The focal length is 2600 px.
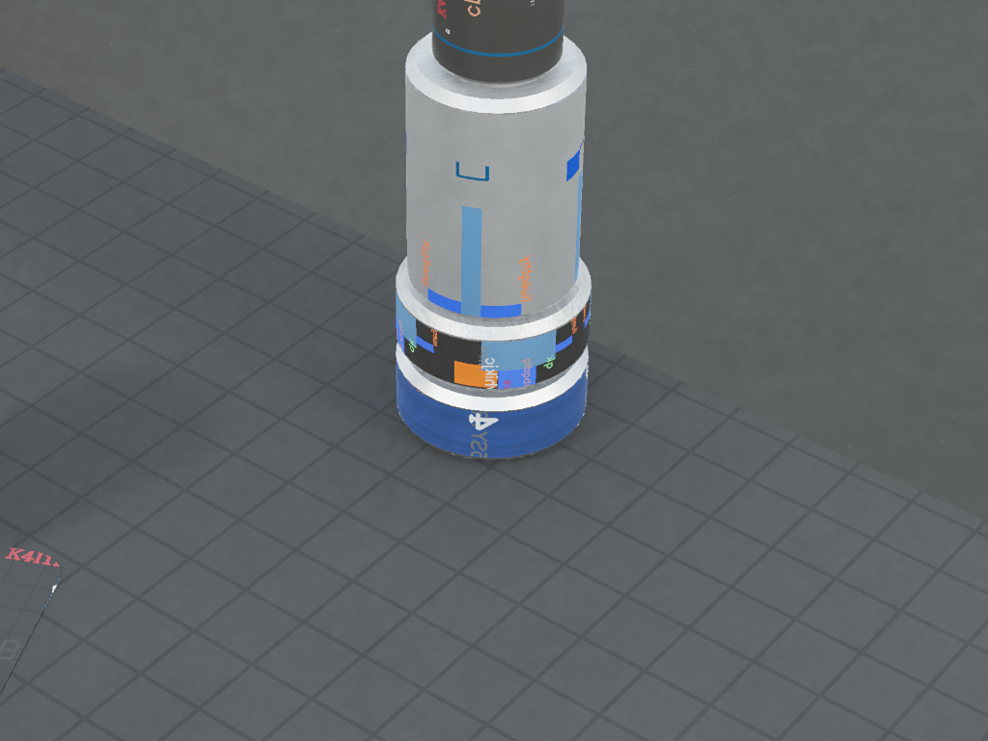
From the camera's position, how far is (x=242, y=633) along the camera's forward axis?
3.439 ft

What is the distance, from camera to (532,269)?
108.3cm

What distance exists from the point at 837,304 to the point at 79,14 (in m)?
1.006

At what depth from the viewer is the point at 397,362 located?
1.143 metres

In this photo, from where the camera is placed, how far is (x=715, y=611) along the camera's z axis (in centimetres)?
106.2

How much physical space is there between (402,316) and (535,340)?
0.200ft

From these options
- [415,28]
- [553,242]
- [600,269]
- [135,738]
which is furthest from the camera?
[415,28]

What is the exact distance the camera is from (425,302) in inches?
43.70

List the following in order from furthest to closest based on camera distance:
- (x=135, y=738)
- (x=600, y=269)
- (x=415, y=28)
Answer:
(x=415, y=28) > (x=600, y=269) > (x=135, y=738)

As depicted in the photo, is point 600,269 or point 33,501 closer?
point 33,501

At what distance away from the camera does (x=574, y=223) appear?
109.1 cm

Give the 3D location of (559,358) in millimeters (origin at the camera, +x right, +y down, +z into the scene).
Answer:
(28, -5, 1115)

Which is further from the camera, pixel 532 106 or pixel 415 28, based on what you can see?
pixel 415 28

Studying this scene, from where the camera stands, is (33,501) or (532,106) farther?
(33,501)

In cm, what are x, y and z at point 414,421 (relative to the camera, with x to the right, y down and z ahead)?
(-3.5, 2.2, 113.9)

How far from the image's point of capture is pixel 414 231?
109.2 centimetres

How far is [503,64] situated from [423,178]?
67 mm

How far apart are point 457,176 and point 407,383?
0.118 m

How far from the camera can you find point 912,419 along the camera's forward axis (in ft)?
8.126

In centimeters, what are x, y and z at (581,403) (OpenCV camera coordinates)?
(3.9, 1.5, 114.6)

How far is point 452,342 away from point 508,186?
82mm

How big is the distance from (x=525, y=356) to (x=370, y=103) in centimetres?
183.8

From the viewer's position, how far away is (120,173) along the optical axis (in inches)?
51.68
